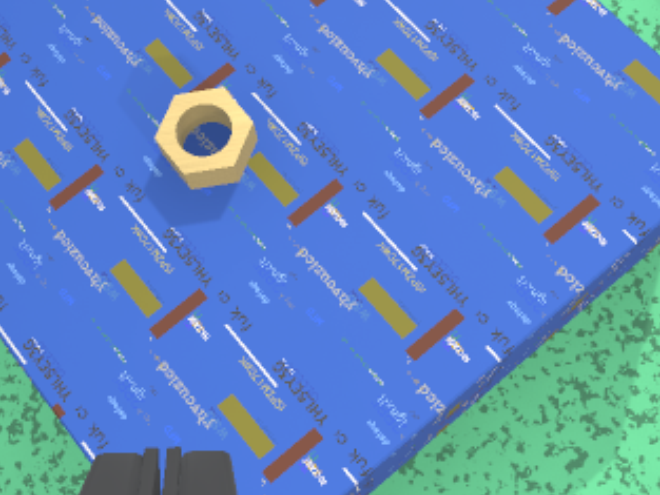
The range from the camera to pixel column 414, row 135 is 311 millimeters.
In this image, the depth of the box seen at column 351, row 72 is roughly 318 millimeters.
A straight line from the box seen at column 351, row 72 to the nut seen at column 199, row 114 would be 49 millimeters long.
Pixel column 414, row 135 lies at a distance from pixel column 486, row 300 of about 54 millimeters.
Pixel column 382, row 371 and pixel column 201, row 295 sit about 57 millimeters from each other.
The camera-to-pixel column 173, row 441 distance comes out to 287 millimeters.
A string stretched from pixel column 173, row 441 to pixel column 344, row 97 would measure 115 millimeters.
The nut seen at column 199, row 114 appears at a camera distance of 308 millimeters.
